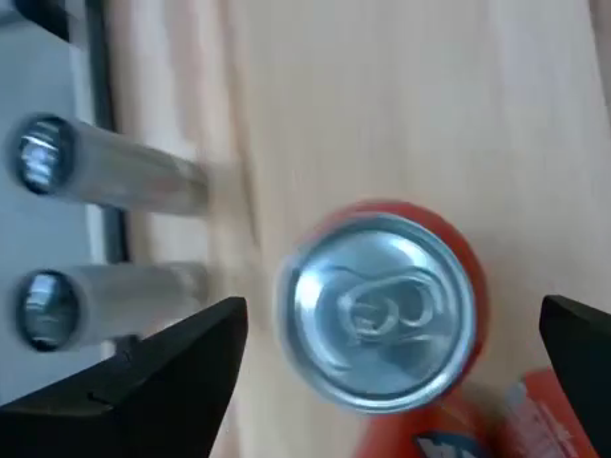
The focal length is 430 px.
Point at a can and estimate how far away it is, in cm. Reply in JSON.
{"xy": [80, 163], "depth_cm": 27.5}
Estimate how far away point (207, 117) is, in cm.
42.6
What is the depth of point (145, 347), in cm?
7.6
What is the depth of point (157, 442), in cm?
6.8
